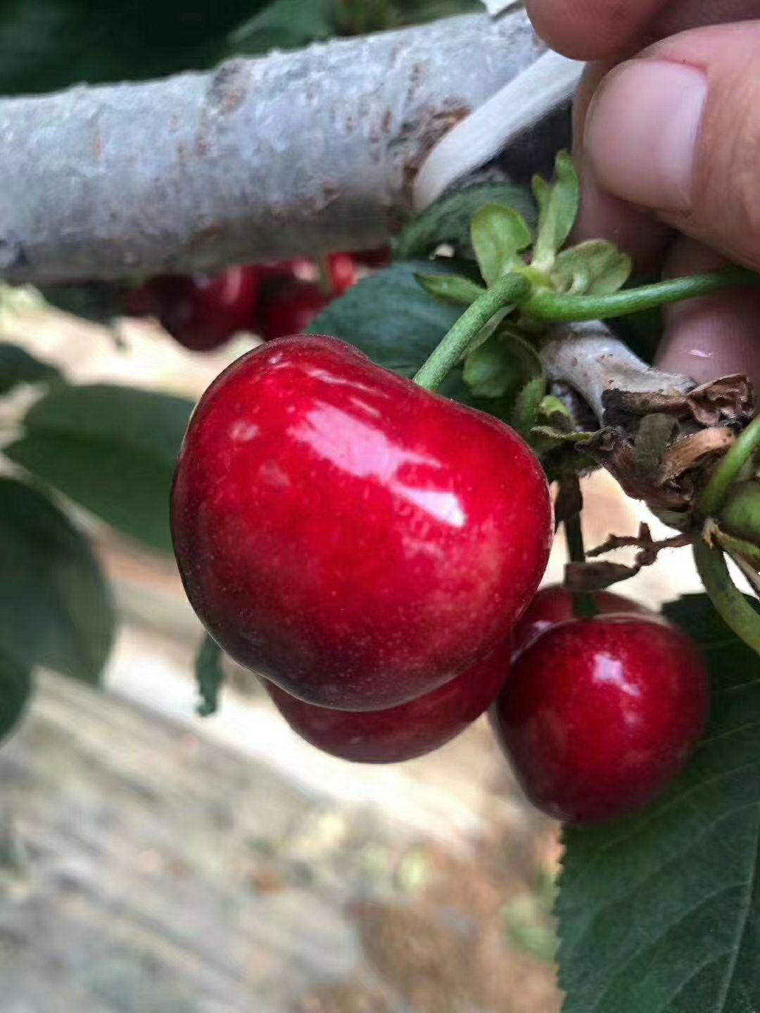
Operator: Work out how far the red cherry @ (352, 525) is from the camera's viewpoint. (Unit: metres) Number only.
Robot: 0.120
Operator: Work out how far point (8, 247) is from the camera's viewpoint. (Unit: metres) Number only.
Robot: 0.187
Operator: Work out how far the cherry stem @ (578, 555) is from the camera's viewpoint. (Unit: metres) Number only.
Robot: 0.154
Operator: Work out how far point (378, 122) is from the camera's viewpoint. (Unit: metres) Number only.
Robot: 0.171
Operator: Work out how far point (289, 606) is from the camera's viewpoint. (Unit: metres) Number only.
Robot: 0.122
